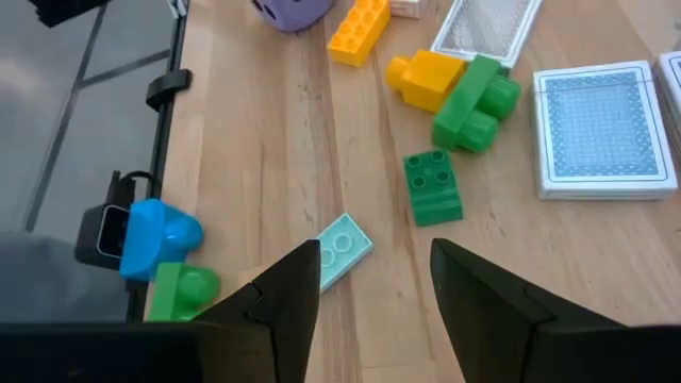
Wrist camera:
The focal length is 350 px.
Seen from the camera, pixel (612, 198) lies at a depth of 8.2 inches.
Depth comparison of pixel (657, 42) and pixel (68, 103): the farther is pixel (68, 103).
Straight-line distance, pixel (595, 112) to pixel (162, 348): 10.5 inches.
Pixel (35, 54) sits 97.1 inches from the camera.
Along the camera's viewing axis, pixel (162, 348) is 1.4 inches out.
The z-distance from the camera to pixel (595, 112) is 8.6 inches.
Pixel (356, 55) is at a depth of 12.0 inches.
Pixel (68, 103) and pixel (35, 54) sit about 31.8 inches from each other.
